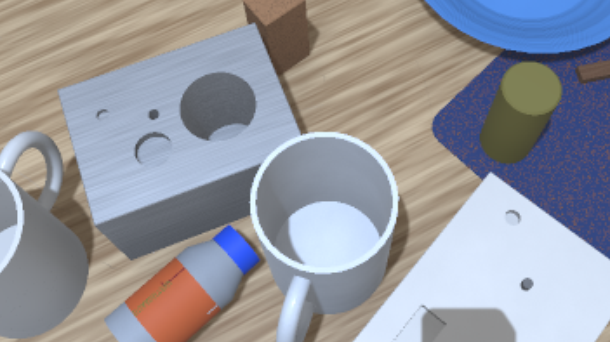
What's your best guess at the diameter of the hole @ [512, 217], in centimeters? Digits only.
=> 1.0
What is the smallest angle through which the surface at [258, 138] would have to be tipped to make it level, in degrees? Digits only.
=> 0
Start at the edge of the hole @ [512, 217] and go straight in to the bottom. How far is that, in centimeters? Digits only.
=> 0.6
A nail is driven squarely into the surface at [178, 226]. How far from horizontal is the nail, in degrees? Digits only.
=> 0
